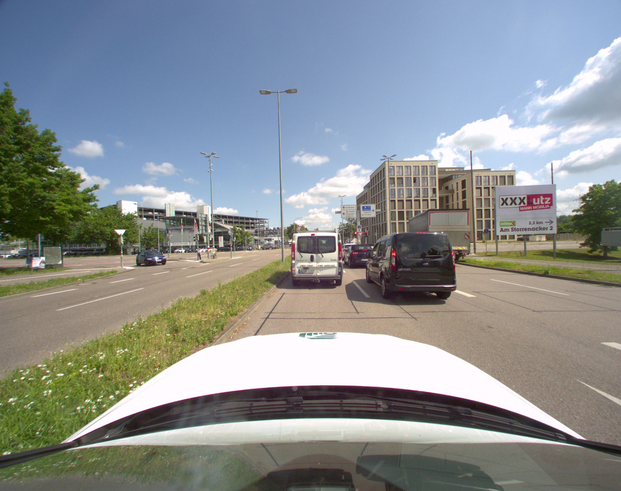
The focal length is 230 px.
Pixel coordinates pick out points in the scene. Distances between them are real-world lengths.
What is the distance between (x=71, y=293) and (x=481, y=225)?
91420 millimetres

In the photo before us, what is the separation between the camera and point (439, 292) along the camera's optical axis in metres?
6.55

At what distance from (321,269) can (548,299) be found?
6265mm

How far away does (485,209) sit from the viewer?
74688mm

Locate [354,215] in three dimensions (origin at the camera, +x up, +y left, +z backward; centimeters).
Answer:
(388, -537, -3168)

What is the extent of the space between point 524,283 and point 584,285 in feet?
4.93

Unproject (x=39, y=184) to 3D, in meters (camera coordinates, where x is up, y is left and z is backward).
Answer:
(4.96, 23.18, -19.57)

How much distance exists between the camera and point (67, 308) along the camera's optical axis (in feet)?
20.9

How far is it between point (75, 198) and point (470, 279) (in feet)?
106

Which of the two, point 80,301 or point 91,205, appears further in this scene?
point 91,205

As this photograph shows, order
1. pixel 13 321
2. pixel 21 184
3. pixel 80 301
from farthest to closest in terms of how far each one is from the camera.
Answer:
pixel 21 184
pixel 80 301
pixel 13 321

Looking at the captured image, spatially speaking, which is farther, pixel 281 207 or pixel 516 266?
pixel 281 207

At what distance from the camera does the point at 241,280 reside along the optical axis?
9.19 m

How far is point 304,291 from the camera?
7.51m

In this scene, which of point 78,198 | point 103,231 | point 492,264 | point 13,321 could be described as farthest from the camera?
point 103,231

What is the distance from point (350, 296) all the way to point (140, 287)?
336 inches

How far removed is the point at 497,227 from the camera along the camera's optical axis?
66.9 feet

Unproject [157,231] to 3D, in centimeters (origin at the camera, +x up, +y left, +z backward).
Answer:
(326, 4136, -6098)

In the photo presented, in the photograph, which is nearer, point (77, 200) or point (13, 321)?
point (13, 321)

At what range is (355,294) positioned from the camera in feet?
23.1

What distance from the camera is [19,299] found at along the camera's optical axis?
8.14 meters

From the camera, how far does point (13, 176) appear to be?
17806 millimetres

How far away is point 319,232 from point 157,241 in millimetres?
65792
